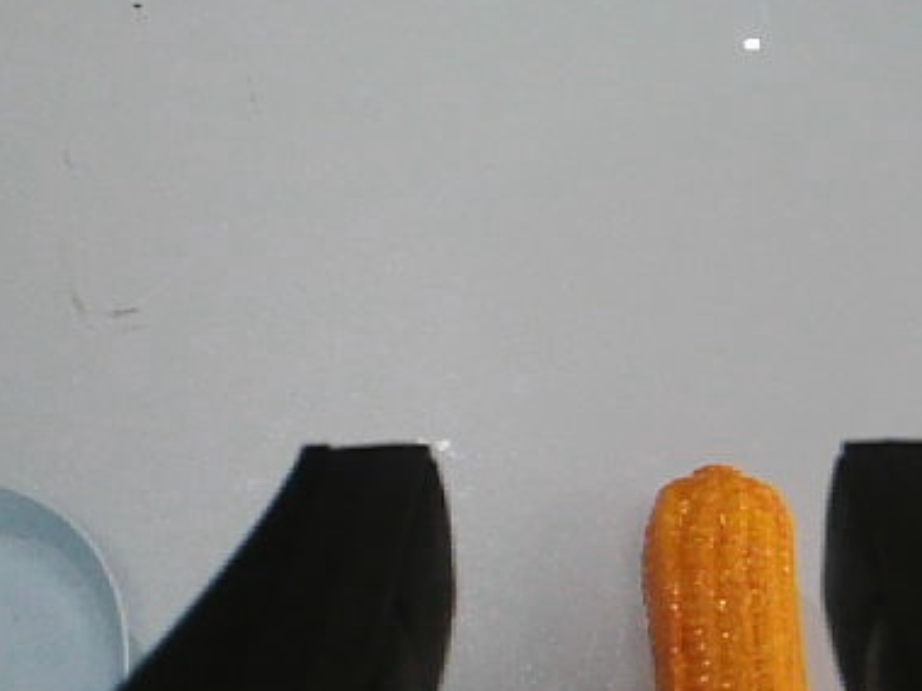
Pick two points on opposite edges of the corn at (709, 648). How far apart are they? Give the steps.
Real size ≈ 4.3 cm
Edges: (653, 654), (805, 638)
Apparent size = sqrt((805 - 653)^2 + (654 - 638)^2) = 153 px
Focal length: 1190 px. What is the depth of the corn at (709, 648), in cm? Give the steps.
Distance = focal length * real size / apparent size = 1190 * 4.3 / 153 = 33.4 cm
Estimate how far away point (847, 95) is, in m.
0.559
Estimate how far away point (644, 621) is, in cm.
38.1
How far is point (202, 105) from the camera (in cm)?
57.9
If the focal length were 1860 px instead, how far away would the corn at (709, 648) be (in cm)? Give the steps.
Distance = focal length * real size / apparent size = 1860 * 4.3 / 153 = 52.3 cm
